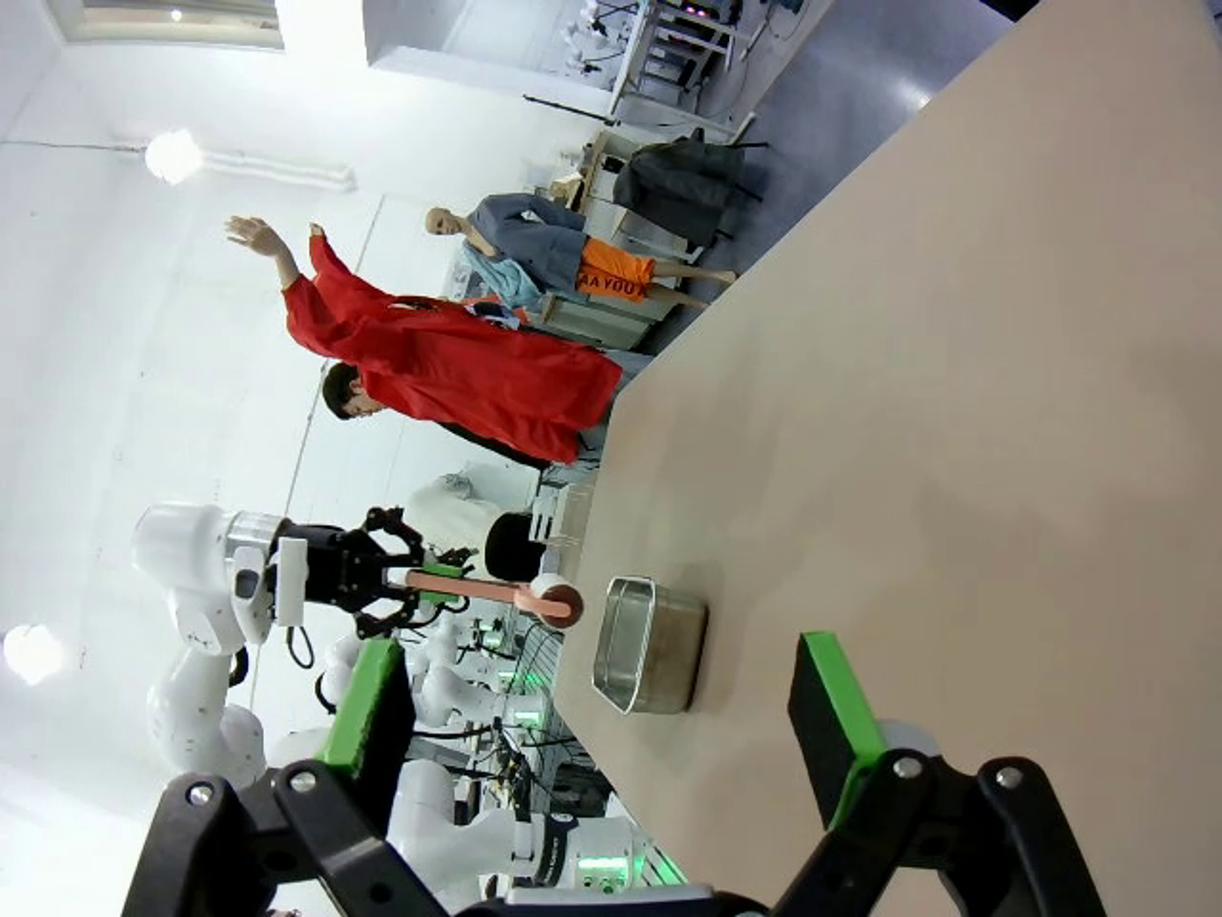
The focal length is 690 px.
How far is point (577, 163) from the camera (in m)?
3.966
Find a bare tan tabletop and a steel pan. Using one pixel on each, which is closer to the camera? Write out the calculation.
Bare tan tabletop: pixel (955, 383), depth ≈ 34.3 cm
Steel pan: pixel (648, 648), depth ≈ 57.8 cm
Comparison: 34.3 < 57.8
Closer: bare tan tabletop
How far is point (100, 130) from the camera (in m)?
3.516
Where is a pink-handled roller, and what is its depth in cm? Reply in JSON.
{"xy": [537, 598], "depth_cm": 64.5}
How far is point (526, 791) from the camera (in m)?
2.136
